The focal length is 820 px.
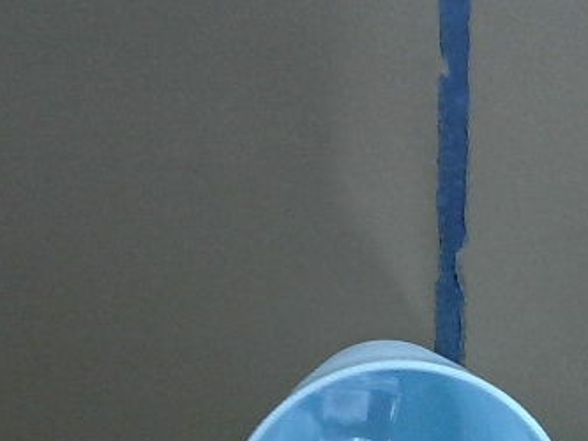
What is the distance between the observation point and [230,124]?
25.2 centimetres

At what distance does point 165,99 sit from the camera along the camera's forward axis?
253 mm

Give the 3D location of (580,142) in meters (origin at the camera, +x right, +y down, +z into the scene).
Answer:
(0.088, -0.024, 0.245)

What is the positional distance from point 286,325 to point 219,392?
2.9cm

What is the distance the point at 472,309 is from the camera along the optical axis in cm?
24.9

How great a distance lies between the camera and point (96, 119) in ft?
0.837

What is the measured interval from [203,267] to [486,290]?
0.088 metres

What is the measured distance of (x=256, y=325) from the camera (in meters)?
0.254

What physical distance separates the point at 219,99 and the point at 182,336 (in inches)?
2.90

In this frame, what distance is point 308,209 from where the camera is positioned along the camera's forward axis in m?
0.252

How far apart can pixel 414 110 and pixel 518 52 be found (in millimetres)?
37

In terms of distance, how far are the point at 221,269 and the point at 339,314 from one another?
39mm

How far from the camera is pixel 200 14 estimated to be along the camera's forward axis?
25.2 centimetres

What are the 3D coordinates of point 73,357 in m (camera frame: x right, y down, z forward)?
(-0.068, 0.042, 0.258)

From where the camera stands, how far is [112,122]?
25.5cm

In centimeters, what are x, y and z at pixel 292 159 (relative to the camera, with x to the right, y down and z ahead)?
(0.0, -1.9, 25.2)

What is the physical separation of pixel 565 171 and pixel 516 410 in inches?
4.04

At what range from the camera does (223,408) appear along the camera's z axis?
0.256 metres
